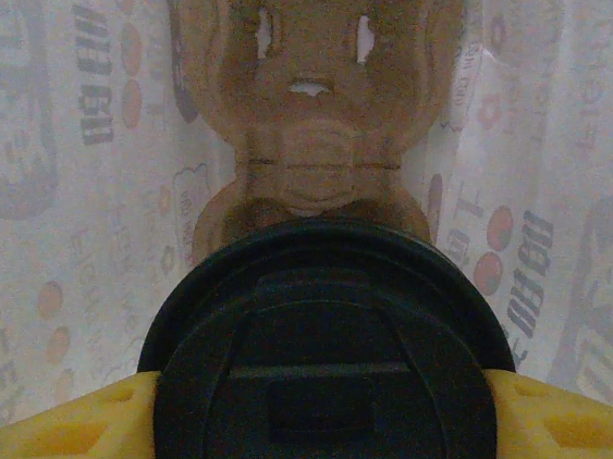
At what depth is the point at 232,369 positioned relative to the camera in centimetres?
7.2

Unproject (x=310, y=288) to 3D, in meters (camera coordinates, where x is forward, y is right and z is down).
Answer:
(0.071, 0.001, 0.010)

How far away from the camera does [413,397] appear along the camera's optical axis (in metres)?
0.07

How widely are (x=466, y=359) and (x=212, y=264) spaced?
51 mm

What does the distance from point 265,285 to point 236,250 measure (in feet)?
0.05

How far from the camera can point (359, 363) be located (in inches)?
2.84

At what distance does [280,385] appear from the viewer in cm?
7.2

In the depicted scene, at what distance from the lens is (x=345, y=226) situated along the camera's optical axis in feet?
0.27

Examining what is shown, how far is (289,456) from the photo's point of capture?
0.07 meters

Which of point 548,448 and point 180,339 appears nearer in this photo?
point 548,448

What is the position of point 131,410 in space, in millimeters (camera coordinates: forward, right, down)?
(76, -32, 33)

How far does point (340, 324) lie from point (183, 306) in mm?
35

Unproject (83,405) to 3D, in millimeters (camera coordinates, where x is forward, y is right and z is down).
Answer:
(77, -41, 32)

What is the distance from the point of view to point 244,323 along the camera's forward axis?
7.2 cm

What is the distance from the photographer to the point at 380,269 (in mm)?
84

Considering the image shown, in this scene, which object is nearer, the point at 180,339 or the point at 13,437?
the point at 13,437

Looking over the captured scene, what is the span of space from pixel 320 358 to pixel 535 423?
0.04 meters

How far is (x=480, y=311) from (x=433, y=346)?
19mm

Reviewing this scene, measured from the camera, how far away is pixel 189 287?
8.7 cm

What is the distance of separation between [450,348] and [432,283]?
0.02 m
